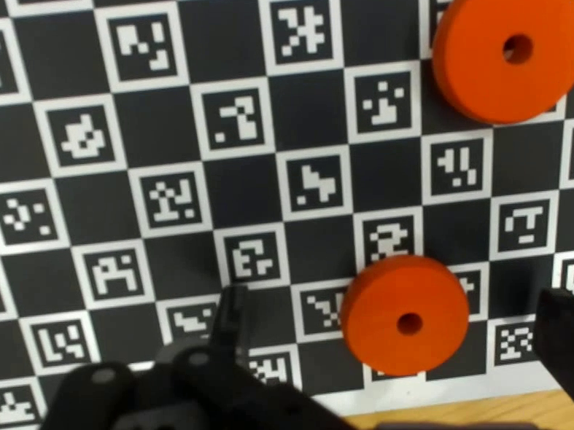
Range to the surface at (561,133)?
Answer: It's 5.9 inches away.
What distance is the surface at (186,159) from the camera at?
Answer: Approximately 5.7 inches.
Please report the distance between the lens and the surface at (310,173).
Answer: Estimated at 5.8 inches.
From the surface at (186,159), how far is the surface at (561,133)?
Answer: I get 4.1 inches.
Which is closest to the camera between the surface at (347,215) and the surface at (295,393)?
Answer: That's the surface at (295,393).
